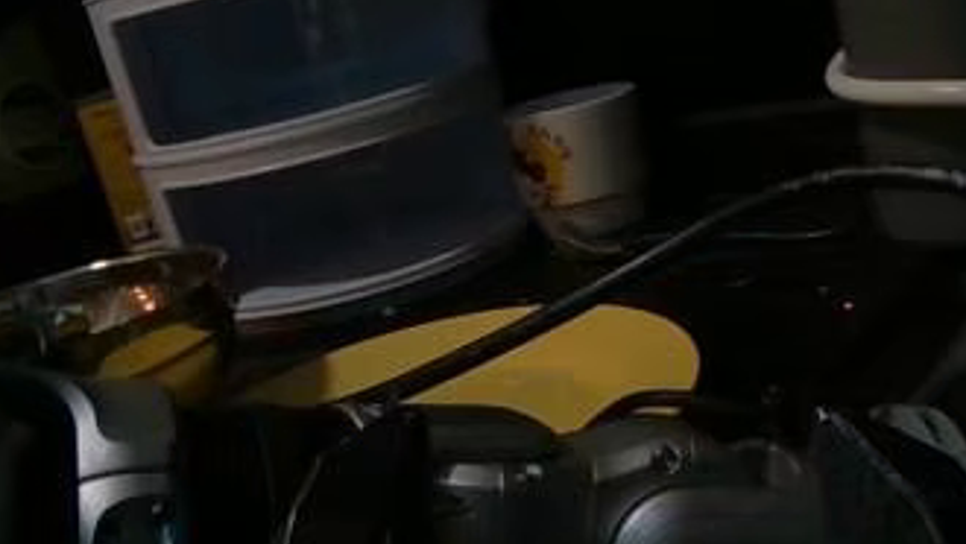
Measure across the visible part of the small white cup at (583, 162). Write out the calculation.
Physical span ≈ 7.6 cm
Edges: (516, 174), (640, 153)
Span in pixels = sqrt((640 - 516)^2 + (174 - 153)^2) = 126 px
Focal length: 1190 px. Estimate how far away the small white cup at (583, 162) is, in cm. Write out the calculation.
Distance = focal length * physical span / span in pixels = 1190 * 7.6 / 126 = 71.8 cm
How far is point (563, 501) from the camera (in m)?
0.256
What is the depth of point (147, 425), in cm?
22.2
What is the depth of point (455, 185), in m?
0.715
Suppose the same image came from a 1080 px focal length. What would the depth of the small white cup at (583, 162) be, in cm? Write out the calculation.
Distance = focal length * physical span / span in pixels = 1080 * 7.6 / 126 = 65.1 cm
